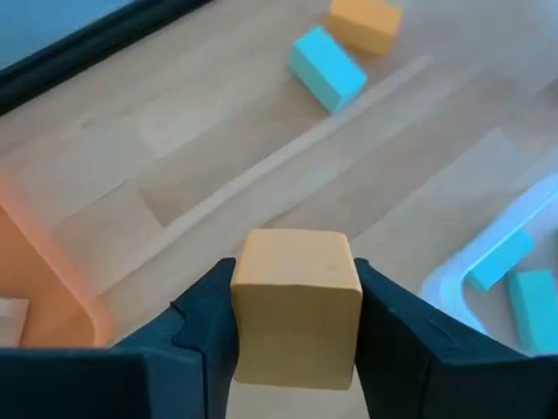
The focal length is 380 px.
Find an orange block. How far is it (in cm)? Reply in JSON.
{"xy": [364, 21], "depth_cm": 32.2}
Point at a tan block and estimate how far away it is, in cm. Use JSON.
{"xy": [297, 292], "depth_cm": 8.2}
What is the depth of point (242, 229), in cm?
29.8
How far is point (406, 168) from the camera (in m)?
0.325
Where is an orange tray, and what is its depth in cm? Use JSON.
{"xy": [5, 262], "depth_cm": 27.4}
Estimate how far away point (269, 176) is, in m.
0.311
